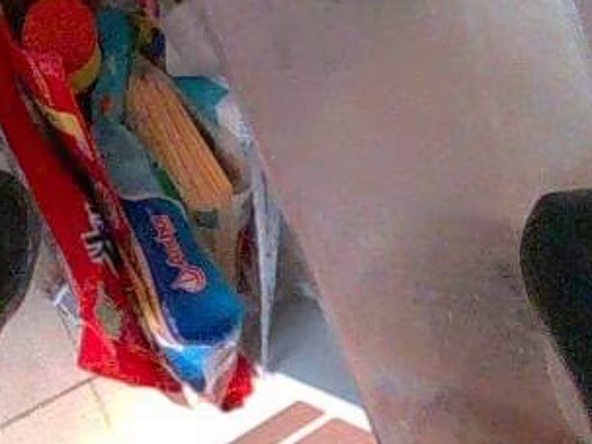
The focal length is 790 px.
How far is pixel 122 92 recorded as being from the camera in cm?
37.3

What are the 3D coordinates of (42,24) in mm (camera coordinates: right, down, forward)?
(-110, -85, 328)

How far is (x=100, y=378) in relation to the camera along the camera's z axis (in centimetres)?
69.8

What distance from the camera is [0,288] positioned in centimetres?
9.1

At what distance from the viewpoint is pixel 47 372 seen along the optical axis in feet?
2.213

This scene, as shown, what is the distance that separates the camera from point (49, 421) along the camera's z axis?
68.0 cm

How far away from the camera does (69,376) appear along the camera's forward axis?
682mm

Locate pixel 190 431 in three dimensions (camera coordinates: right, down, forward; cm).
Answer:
(-10.0, 19.4, 75.1)

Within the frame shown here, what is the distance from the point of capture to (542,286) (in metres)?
0.104

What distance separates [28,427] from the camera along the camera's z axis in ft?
2.199

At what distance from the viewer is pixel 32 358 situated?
66.6 cm
